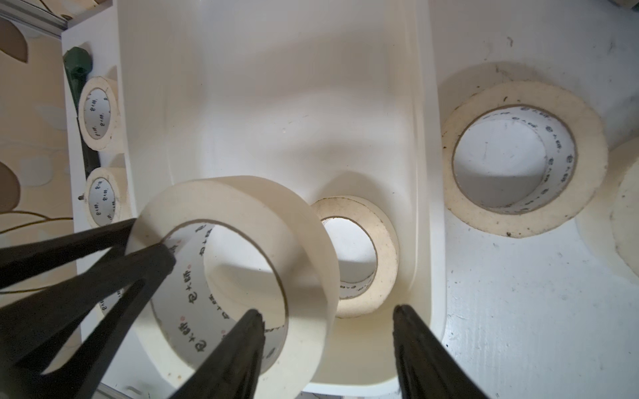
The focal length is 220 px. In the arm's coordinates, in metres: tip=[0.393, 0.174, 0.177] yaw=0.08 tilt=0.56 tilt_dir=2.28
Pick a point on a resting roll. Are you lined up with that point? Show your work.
Resting roll: pixel (385, 241)
Going straight down, the gripper lands at: (333, 309)
Gap right in the image: about 0.014 m
Gap up in the image: about 0.008 m
Image right, in the arm's axes = (cos(yaw), sin(yaw)) = (cos(0.08), sin(0.08)) = (0.997, 0.080)
Image up, in the arm's axes = (-sin(yaw), cos(yaw)) = (-0.080, 0.997)
Move = gap right * image right + gap up * image up = 0.014 * (0.997, 0.080) + 0.008 * (-0.080, 0.997) = (0.013, 0.009) m
New position = tip + move = (0.393, 0.174) + (0.013, 0.009) = (0.406, 0.183) m
Distance to move = sqrt(0.013^2 + 0.009^2) = 0.016 m
Lined up (within 0.02 m)? 0.016 < 0.02, so yes
